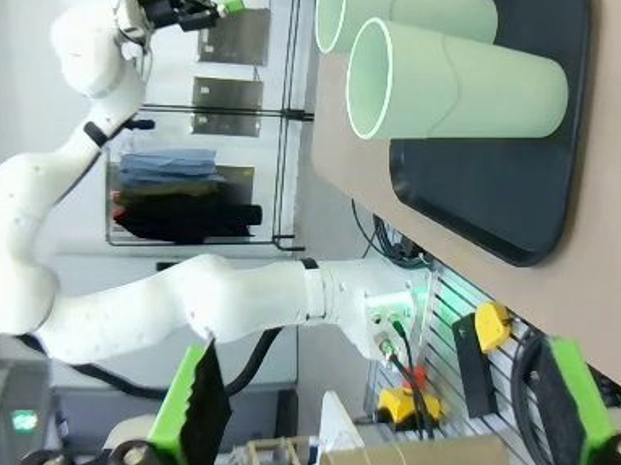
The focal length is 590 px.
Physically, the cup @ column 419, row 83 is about 171 millimetres in length.
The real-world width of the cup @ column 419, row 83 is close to 72 millimetres.
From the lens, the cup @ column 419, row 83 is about 385 millimetres away.
